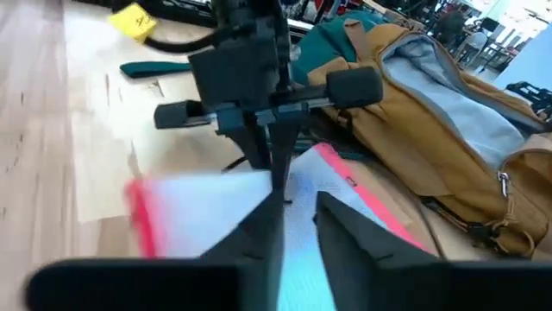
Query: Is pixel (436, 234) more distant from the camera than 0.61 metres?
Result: No.
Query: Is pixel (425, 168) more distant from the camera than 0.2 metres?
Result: Yes.
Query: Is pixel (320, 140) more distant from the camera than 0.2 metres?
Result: Yes.
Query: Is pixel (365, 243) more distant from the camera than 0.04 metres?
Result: Yes.
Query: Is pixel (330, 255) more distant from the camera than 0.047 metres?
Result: Yes.
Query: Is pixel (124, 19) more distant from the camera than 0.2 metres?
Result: Yes.
